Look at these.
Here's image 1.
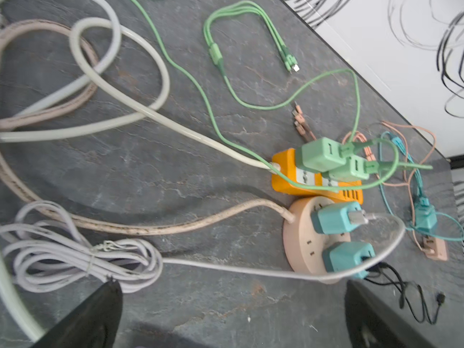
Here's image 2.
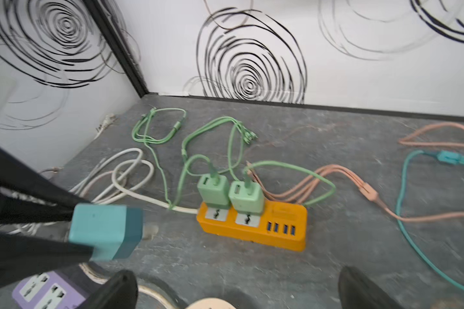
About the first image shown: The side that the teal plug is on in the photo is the right.
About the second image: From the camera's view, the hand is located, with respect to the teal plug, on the right.
